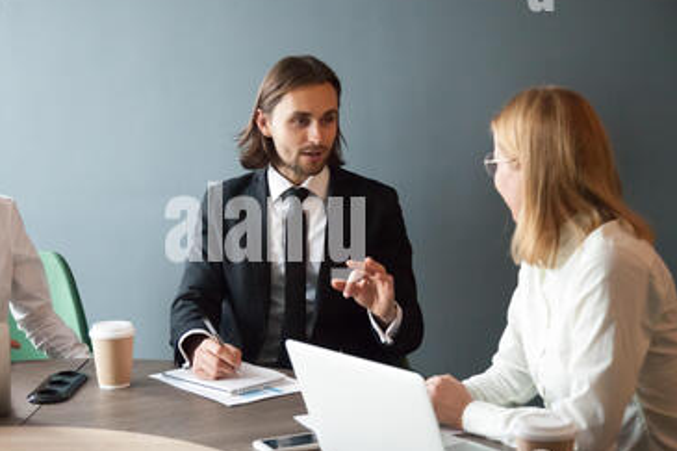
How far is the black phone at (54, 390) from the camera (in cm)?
163.3
